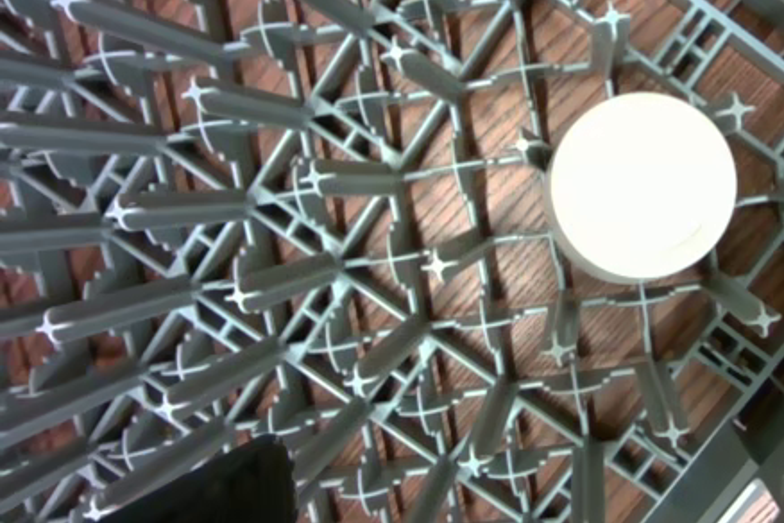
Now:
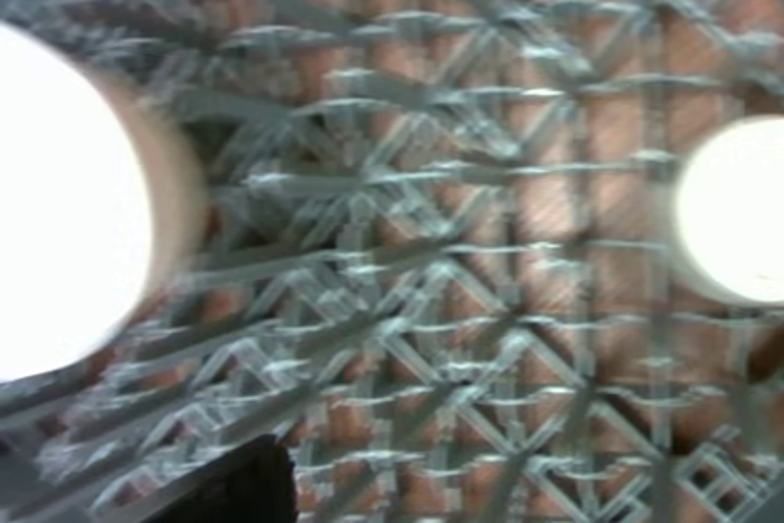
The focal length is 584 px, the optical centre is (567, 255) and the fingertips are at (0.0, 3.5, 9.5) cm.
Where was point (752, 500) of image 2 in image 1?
[681, 474]
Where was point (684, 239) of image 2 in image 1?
[559, 223]
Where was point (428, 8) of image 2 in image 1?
[300, 19]
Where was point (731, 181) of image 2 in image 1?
[594, 161]
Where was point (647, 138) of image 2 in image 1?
[526, 129]
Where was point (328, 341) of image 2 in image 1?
[214, 379]
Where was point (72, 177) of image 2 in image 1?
out of view
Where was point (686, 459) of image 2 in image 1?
[616, 443]
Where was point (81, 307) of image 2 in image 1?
out of view
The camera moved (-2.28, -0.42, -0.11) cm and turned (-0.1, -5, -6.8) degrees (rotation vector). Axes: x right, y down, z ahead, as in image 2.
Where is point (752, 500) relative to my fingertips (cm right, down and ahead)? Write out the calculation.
In image 1: (681, 474)
Lens distortion: small
With the camera's turn undone = (681, 474) rotated by (0.1, 5, 6.8) degrees = (707, 492)
Parallax in x = 707 - 752 = -45 px
Pixels from centre = 707 - 567 = 140 px
Depth = (focal length × move right - pixels from centre × move ahead) / parallax = (584 × (-2.28) - 140 × (-0.11)) / (-45) = (-1331.52 - (-15.4)) / (-45) = -1316.12 / (-45) = 29.2 cm
Right of the camera = (x - centre x) × depth / focal length = (752 - 567) × 29.2 / 584 = 9.2 cm
Down from the camera = (y - centre y) × depth / focal length = (500 - 255) × 29.2 / 584 = 12.2 cm
Offset = (right, down, depth) - fingertips = (9.2, 12.2, 29.2) - (0.0, 3.5, 9.5) = (9.2, 8.7, 19.7) cm
Between the fingers? no
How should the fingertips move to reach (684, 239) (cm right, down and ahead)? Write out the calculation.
In image 1: (559, 223)
Lens distortion: small
With the camera's turn undone = (559, 223) rotated by (0.1, 5, 6.8) degrees = (614, 224)
Parallax in x = 614 - 684 = -70 px
Pixels from centre = 614 - 567 = 47 px
Depth = (focal length × move right - pixels from centre × move ahead) / parallax = (584 × (-2.28) - 47 × (-0.11)) / (-70) = (-1331.52 - (-5.17)) / (-70) = -1326.35 / (-70) = 18.9 cm
Right of the camera = (x - centre x) × depth / focal length = (684 - 567) × 18.9 / 584 = 3.8 cm
Down from the camera = (y - centre y) × depth / focal length = (239 - 255) × 18.9 / 584 = -0.5 cm
Offset = (right, down, depth) - fingertips = (3.8, -0.5, 18.9) - (0.0, 3.5, 9.5) = (3.8, -4.0, 9.4) cm
Between the fingers? no
